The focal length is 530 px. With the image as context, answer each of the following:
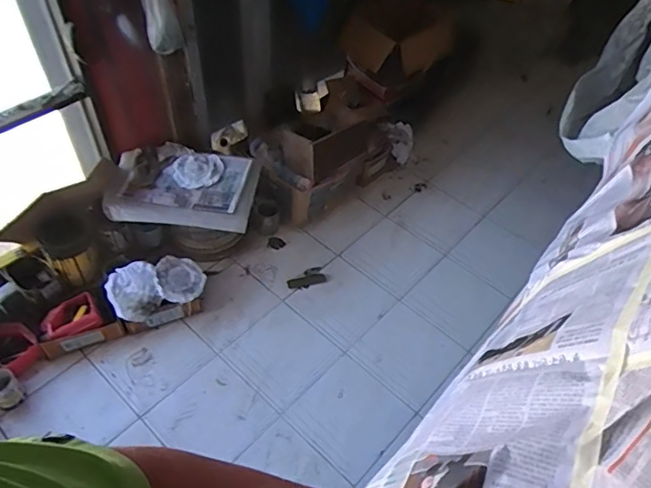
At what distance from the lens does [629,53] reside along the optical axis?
1821mm

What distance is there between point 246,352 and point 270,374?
0.110m

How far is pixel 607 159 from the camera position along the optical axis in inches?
47.07

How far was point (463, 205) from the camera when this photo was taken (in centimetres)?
231.1

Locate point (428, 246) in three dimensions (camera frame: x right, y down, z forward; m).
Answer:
(0.410, 0.011, 2.101)

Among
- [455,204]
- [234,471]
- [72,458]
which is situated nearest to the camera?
[72,458]

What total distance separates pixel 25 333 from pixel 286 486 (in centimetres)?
164.4

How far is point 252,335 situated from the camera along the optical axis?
6.014 ft

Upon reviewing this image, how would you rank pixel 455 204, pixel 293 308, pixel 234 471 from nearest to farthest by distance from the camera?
1. pixel 234 471
2. pixel 293 308
3. pixel 455 204

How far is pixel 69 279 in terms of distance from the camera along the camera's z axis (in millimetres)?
1889

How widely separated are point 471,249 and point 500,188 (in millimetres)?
476

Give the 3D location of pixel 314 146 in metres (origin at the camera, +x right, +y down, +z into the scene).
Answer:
(-0.042, -0.365, 1.958)

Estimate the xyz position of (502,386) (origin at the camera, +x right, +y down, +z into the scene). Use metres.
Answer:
(0.202, 0.163, 0.600)

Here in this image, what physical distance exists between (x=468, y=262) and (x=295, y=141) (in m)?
0.802

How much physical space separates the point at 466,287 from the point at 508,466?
4.899ft

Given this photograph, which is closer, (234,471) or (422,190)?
(234,471)

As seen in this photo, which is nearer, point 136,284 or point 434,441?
point 434,441

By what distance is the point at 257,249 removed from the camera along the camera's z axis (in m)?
2.079

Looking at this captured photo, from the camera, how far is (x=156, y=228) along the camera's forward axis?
6.431 feet

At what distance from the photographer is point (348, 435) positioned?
5.391ft

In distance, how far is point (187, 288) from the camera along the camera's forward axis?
176.4 cm

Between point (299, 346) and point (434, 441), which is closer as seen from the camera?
point (434, 441)

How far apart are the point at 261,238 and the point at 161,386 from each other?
688 millimetres
